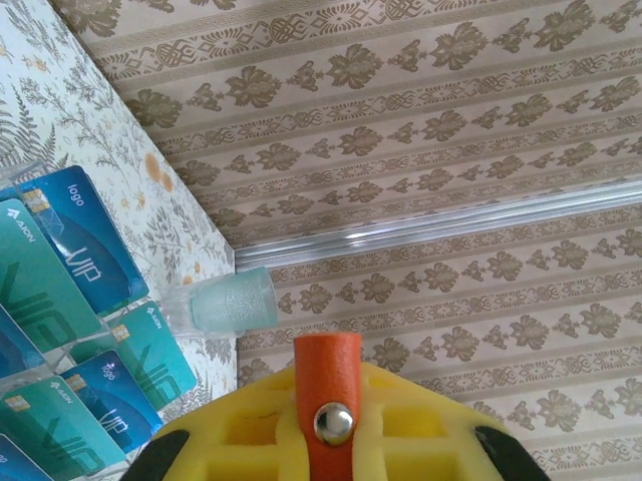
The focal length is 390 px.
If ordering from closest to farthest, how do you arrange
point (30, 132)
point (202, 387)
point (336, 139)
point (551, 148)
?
point (30, 132), point (202, 387), point (336, 139), point (551, 148)

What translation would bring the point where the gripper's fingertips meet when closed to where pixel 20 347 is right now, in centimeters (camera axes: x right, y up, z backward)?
(-15.6, -1.9, -10.2)

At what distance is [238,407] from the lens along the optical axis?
2.81 inches

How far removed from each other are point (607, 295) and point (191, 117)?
0.825 meters

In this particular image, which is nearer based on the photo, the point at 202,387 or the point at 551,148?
the point at 202,387

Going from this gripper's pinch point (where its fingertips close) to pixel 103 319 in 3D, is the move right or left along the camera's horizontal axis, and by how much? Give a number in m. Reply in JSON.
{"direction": "left", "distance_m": 0.129}

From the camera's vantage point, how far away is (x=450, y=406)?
70 mm

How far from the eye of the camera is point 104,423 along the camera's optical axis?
0.818ft

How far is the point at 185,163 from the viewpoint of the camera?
618mm

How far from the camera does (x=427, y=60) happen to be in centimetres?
51.2

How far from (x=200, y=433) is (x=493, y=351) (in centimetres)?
78.1

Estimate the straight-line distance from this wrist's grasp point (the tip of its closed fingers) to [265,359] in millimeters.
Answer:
738

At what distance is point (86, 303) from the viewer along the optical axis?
0.215m

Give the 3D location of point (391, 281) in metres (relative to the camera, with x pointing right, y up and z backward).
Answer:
(0.143, -0.085, -0.835)

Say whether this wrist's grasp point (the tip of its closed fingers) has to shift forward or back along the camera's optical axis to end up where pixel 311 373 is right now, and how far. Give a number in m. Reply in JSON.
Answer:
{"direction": "back", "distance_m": 0.029}

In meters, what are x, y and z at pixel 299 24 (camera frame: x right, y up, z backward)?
(-0.029, 0.249, -0.445)

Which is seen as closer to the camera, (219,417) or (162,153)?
(219,417)

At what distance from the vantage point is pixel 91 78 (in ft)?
1.394

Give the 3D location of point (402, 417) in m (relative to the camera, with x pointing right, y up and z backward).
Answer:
(0.014, -0.032, -0.071)

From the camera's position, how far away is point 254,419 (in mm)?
72

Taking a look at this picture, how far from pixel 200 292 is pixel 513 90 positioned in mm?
530

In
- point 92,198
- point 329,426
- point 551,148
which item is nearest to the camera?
point 329,426

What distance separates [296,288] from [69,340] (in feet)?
2.113

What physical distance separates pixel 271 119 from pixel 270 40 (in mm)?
125

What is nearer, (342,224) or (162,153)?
(162,153)

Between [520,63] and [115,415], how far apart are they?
2.007 ft

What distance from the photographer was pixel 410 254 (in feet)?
2.819
